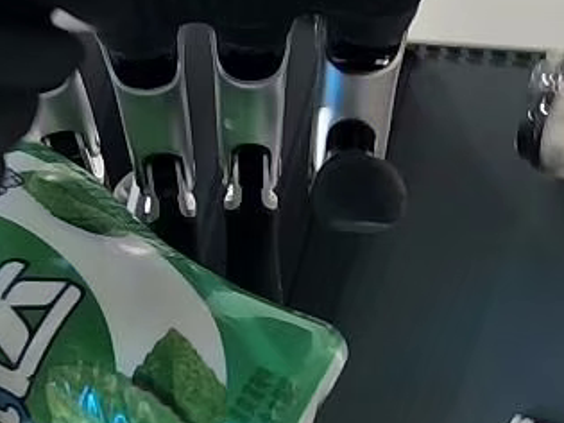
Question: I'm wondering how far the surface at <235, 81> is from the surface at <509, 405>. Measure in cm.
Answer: Roughly 48.2cm

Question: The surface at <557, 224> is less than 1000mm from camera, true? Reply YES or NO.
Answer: YES

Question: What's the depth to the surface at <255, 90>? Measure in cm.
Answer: Roughly 12.8cm

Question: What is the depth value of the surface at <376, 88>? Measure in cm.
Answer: Roughly 12.4cm

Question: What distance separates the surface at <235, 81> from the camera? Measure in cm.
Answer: Roughly 12.5cm

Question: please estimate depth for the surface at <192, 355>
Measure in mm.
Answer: Roughly 83mm

